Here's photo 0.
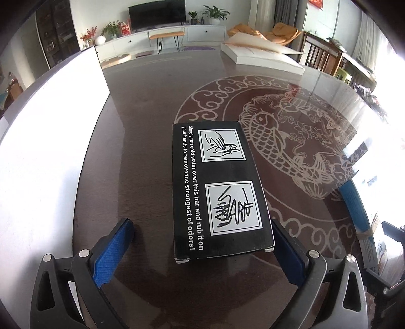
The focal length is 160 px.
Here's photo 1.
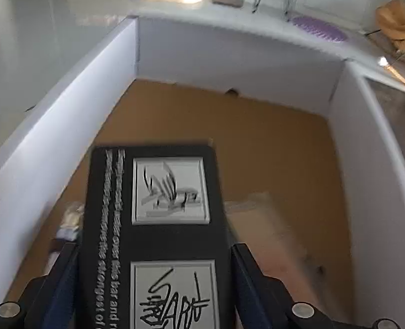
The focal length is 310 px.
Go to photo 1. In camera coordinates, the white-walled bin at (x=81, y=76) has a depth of 0.279 meters.
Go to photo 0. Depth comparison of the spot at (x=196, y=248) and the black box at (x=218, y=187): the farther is the black box at (x=218, y=187).
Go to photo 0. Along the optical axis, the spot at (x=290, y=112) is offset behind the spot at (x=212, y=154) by 0.093 meters.
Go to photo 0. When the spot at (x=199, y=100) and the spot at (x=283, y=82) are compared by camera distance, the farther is the spot at (x=283, y=82).
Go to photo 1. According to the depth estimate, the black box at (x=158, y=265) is 0.098 meters from the camera.
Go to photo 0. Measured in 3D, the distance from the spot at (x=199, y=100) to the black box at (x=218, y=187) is 0.163 meters.
